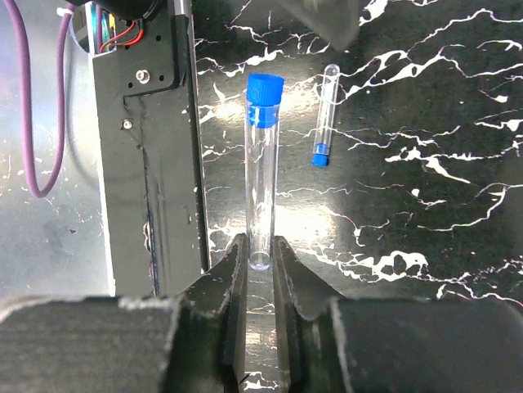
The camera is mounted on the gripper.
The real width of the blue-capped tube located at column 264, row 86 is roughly 12 mm.
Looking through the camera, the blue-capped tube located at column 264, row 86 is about 106 mm away.
